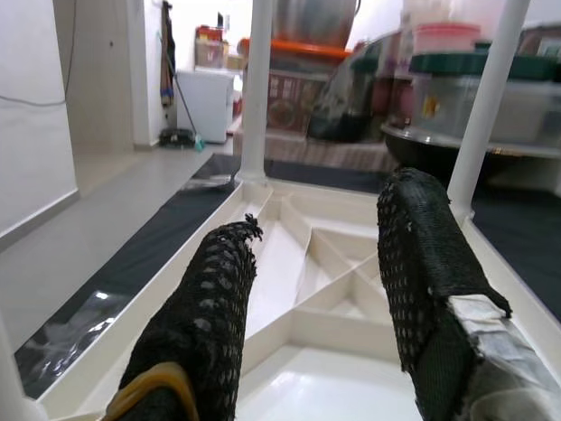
[request] Give the depth of the surface at <367, 274> relative to the camera. (Unit: cm) Answer in JSON.
[reply] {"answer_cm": 34.4}
[request] Give the depth of the surface at <425, 288> relative to the camera. (Unit: cm) Answer in JSON.
[reply] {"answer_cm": 6.4}
[request] Give the depth of the surface at <284, 259> relative to the camera. (Unit: cm) Answer in JSON.
[reply] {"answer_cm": 41.8}
